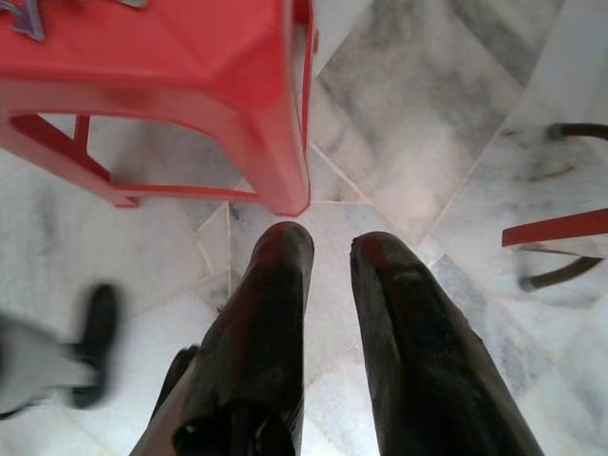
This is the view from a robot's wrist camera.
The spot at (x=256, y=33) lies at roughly 19.9 cm from the camera.
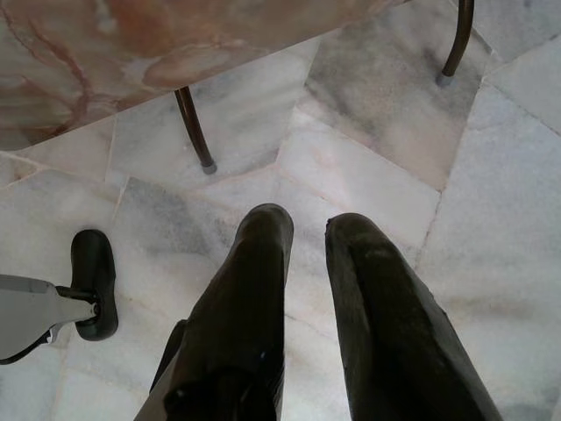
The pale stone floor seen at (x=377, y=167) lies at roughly 65.9 cm from the camera.
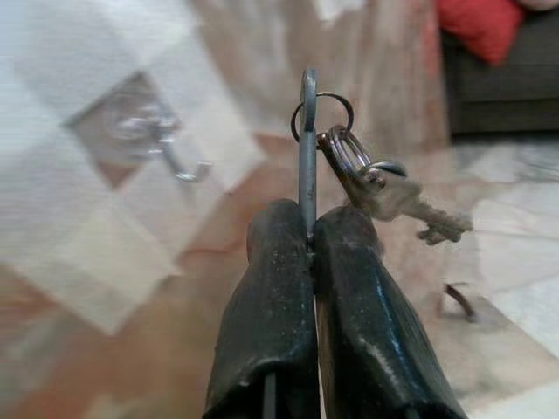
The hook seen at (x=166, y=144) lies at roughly 12.8 cm from the camera.
